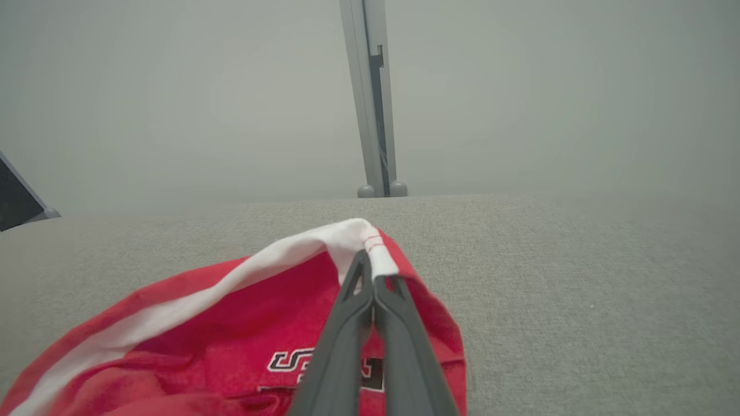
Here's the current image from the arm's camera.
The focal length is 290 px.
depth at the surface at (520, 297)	19.6 cm
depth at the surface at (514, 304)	19.2 cm
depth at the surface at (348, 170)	63.7 cm
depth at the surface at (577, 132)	52.7 cm
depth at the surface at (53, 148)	68.6 cm
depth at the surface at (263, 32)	49.2 cm
